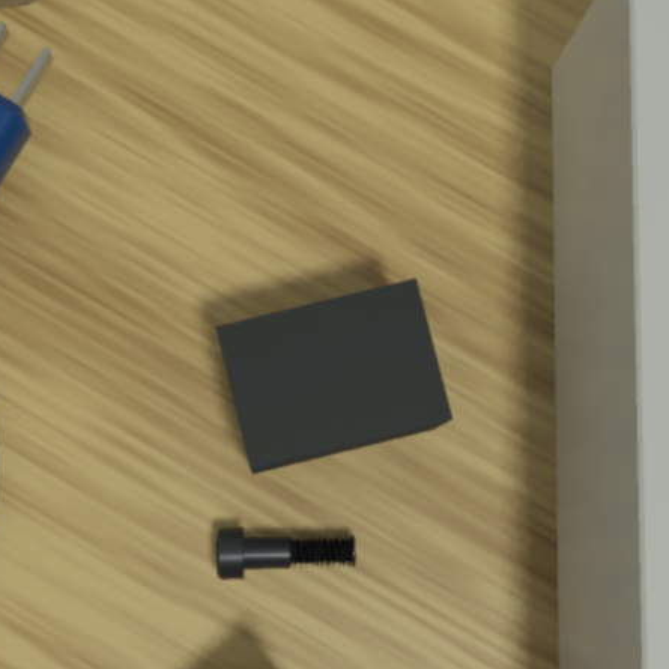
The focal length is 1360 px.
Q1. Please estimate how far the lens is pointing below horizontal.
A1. Around 82 degrees.

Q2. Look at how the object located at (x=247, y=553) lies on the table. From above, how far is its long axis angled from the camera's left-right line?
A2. Around 1 degree.

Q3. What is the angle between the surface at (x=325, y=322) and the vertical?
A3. Around 90 degrees.

